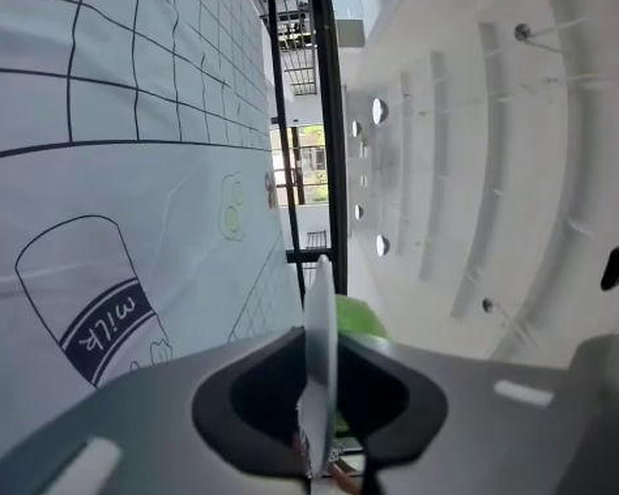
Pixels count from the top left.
What's the z-distance of the spot at <196, 105> from the camera? Roughly is fine.
About 0.21 metres.
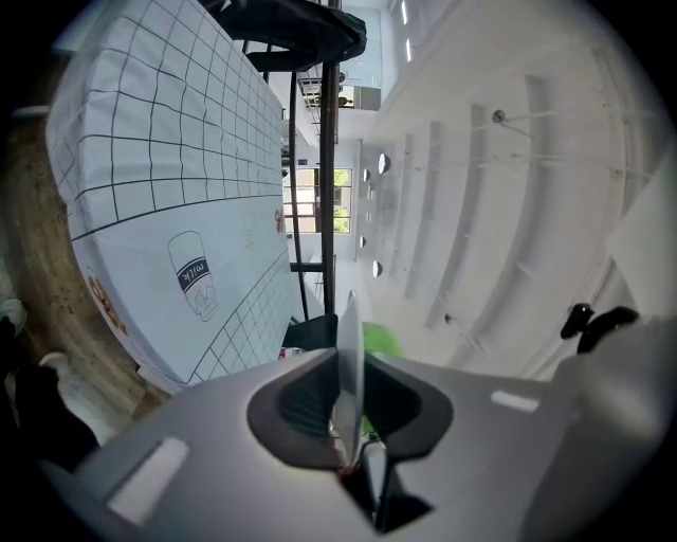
What's the z-distance of the spot at <257, 322> from the camera? Roughly is fine.
About 0.54 metres.
